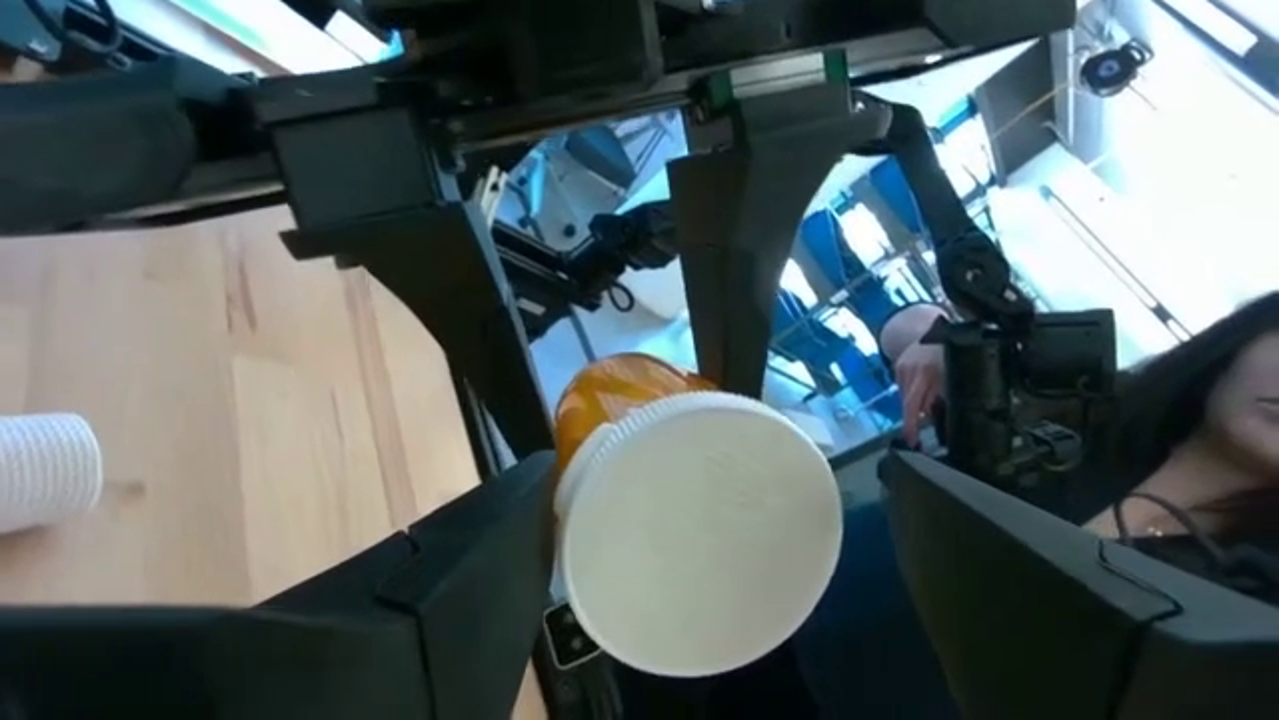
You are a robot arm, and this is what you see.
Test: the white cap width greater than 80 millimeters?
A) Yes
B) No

B

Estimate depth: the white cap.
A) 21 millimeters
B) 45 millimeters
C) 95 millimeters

C

